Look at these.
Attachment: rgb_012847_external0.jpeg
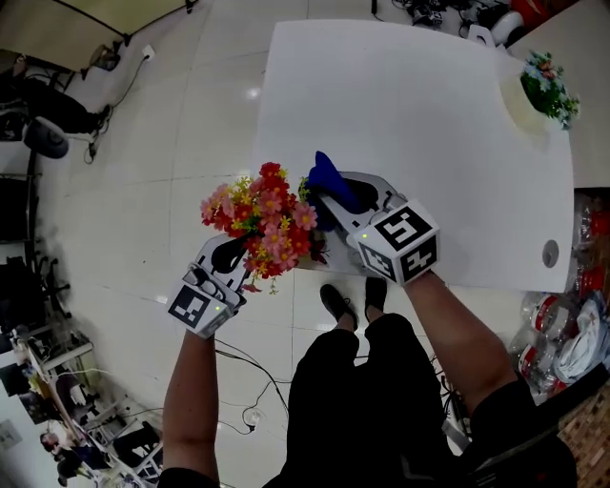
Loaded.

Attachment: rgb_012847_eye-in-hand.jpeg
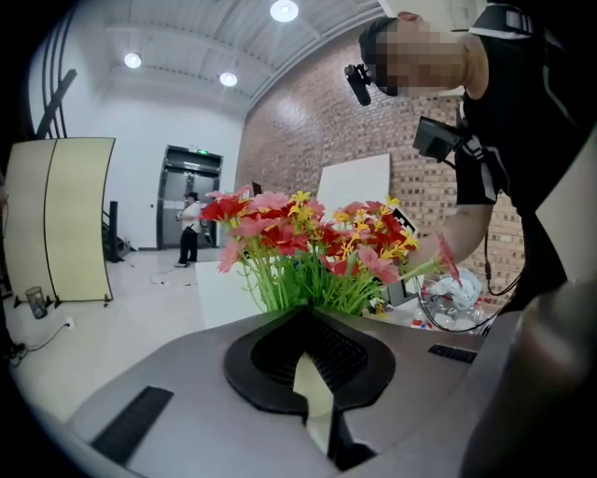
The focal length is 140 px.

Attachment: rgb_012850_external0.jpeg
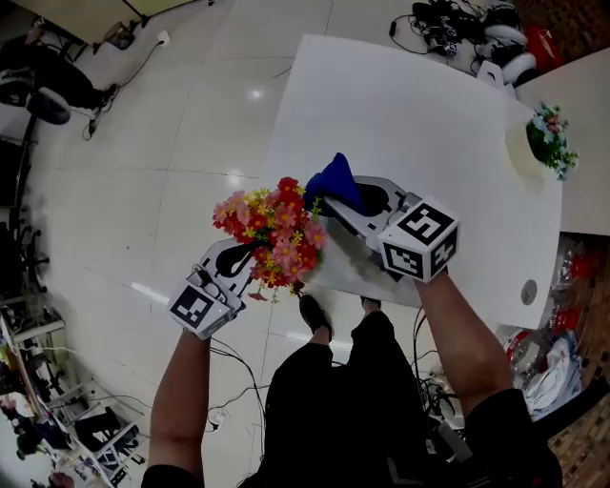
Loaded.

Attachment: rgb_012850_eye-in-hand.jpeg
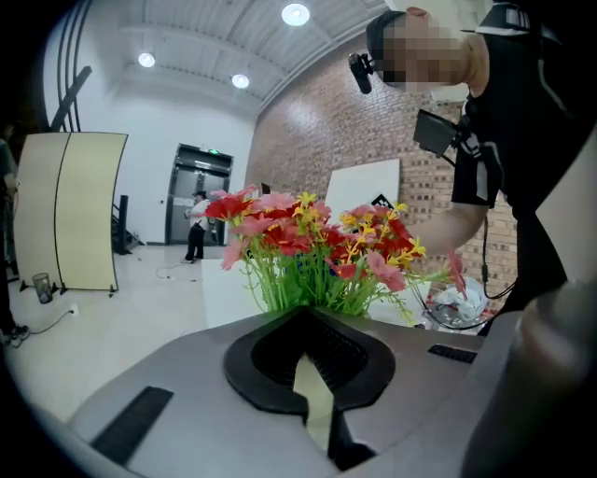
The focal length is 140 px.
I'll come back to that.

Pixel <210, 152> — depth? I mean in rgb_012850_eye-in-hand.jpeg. 3.76 m
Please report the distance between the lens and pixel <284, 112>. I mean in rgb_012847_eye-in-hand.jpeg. 2.53 m
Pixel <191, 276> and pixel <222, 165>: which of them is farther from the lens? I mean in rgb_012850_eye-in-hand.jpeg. pixel <222, 165>
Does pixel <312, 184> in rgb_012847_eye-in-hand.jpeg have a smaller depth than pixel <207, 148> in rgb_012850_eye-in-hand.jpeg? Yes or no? yes
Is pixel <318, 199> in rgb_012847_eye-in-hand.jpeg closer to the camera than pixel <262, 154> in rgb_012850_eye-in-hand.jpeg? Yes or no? yes
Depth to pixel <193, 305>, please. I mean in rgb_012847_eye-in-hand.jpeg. 1.27 m
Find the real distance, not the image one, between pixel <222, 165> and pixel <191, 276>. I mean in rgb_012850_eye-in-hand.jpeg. 4.01 m
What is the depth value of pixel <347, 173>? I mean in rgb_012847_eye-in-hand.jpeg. 1.53 m
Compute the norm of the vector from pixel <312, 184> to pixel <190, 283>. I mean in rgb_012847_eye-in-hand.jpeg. 2.38 m
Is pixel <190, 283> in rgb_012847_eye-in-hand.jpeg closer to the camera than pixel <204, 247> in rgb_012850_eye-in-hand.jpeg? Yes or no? yes
